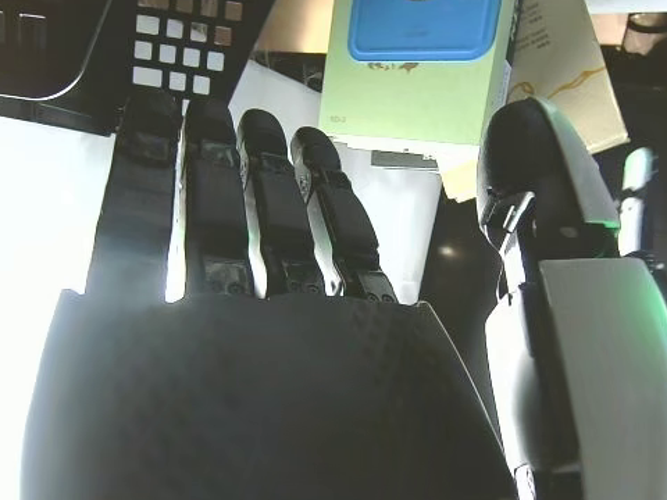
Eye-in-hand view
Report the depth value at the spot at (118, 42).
0.306 metres.
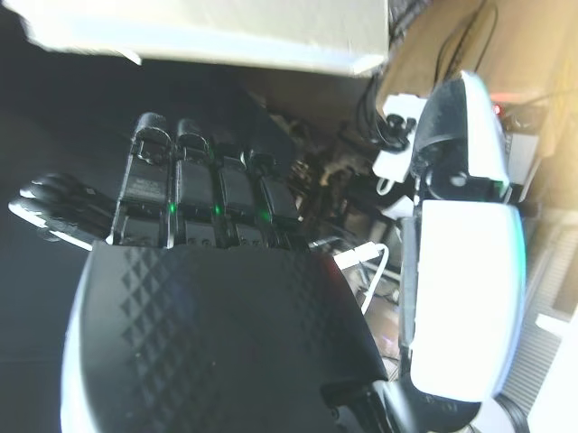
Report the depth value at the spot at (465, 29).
0.461 metres.
